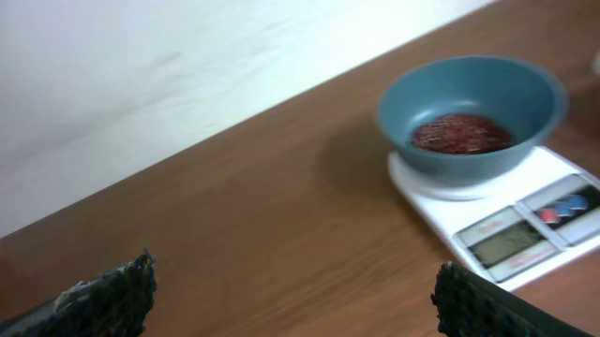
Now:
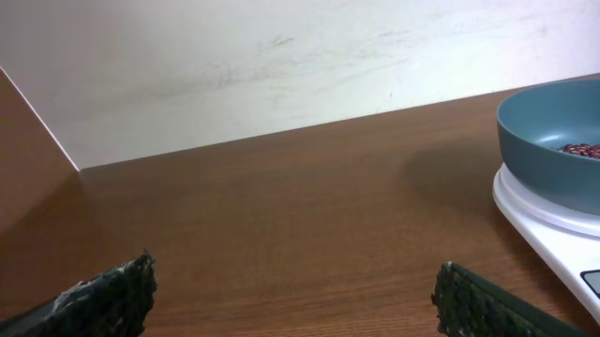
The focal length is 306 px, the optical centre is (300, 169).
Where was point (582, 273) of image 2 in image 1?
[457, 233]
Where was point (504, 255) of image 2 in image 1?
[407, 226]
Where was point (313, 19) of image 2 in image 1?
[193, 28]
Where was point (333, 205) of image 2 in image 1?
[267, 216]
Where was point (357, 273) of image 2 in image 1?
[301, 278]
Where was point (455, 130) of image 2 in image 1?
[354, 106]
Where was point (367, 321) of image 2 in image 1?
[317, 319]
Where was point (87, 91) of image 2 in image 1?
out of view
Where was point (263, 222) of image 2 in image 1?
[210, 251]
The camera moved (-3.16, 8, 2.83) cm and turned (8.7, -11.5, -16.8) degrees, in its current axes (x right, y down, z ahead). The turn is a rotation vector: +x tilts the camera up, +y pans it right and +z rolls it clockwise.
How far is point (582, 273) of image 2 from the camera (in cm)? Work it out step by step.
Match in image 1: (457, 233)
Lens distortion: small
With the camera's turn undone = (457, 233) rotated by (-8.7, 11.5, 16.8) degrees = (518, 358)
Shift in y = 358 − 273 = 85 px
Pixels from centre = 358 − 169 = 189 px
Depth = (focal length × move down − pixels from centre × move ahead) ÷ shift = (306 × 8 − 189 × 2.83) ÷ 85 = (2448 − 534.87) ÷ 85 = 1913.13 ÷ 85 = 22.5 cm
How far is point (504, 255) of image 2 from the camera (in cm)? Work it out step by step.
Match in image 1: (407, 226)
Lens distortion: small
With the camera's turn undone = (407, 226) rotated by (-8.7, 11.5, 16.8) degrees = (457, 327)
Shift in y = 327 − 255 = 72 px
Pixels from centre = 327 − 169 = 158 px
Depth = (focal length × move down − pixels from centre × move ahead) ÷ shift = (306 × 8 − 158 × 2.83) ÷ 72 = (2448 − 447.14) ÷ 72 = 2000.86 ÷ 72 = 27.8 cm
